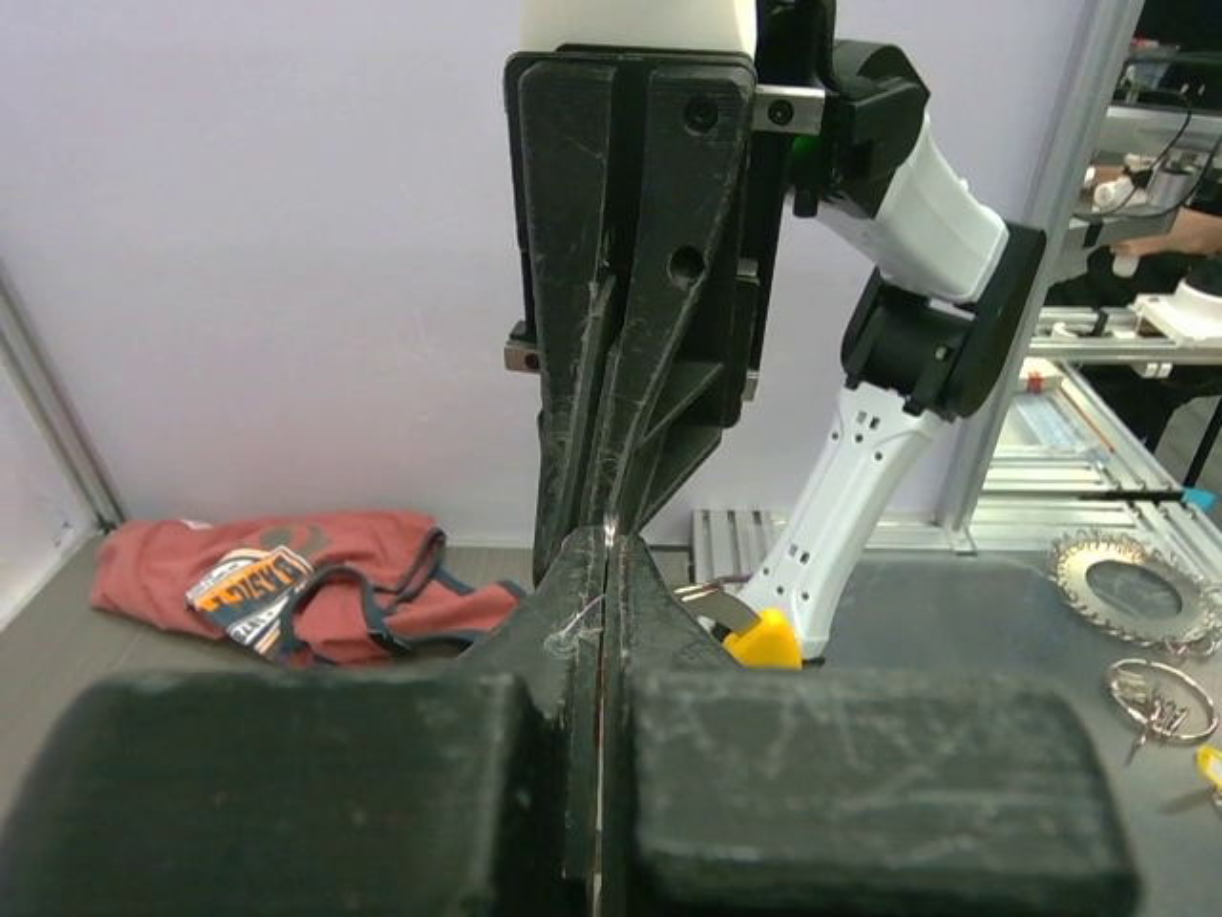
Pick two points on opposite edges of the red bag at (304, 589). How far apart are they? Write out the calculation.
True size: about 44.1 cm
Endpoints: (90, 596), (508, 583)
Size in pixels = sqrt((508 - 90)^2 + (596 - 583)^2) = 418 px
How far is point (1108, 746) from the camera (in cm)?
62.1
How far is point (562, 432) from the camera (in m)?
0.17
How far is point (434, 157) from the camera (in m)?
0.66
